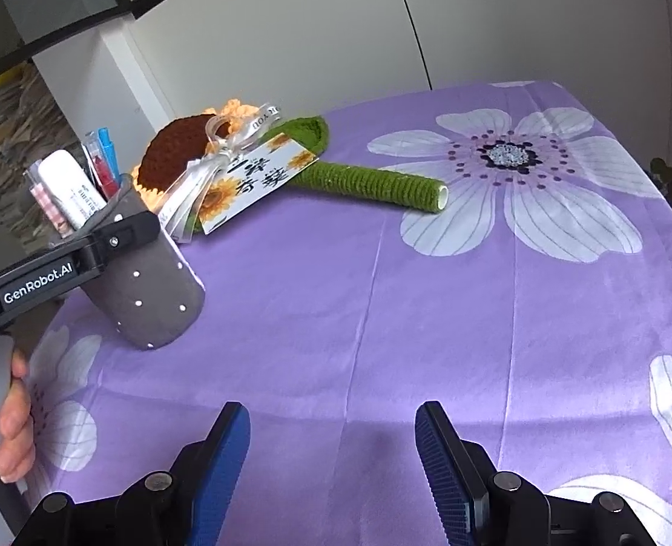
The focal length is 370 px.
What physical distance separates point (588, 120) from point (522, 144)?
91mm

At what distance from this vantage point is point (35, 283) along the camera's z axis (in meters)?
0.121

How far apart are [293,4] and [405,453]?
0.688m

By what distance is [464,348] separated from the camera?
15.9 cm

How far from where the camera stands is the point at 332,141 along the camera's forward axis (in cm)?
38.8

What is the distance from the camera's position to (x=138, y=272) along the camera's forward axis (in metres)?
0.199

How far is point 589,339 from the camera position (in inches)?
5.42

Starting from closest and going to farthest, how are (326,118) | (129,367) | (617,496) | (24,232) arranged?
(617,496), (129,367), (326,118), (24,232)

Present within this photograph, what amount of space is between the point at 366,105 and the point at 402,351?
1.253ft

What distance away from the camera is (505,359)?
0.484 feet

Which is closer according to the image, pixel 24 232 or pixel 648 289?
pixel 648 289

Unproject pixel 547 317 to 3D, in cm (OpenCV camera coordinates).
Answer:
(10.0, 1.9, 15.5)

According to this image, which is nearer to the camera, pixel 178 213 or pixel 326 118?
pixel 178 213

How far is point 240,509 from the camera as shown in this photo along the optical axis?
0.134m

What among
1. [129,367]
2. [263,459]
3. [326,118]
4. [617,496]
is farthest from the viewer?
[326,118]

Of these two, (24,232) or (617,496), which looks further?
(24,232)

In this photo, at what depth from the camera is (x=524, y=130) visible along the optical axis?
11.34 inches

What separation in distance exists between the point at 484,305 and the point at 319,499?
0.118 meters

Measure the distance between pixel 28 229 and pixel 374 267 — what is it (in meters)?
1.579

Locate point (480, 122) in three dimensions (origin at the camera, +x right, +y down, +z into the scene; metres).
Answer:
(0.140, -0.149, 0.324)

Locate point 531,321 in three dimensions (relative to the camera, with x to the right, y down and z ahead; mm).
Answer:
(92, 21, 157)

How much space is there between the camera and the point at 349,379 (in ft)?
0.552

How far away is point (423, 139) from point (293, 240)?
0.533 ft
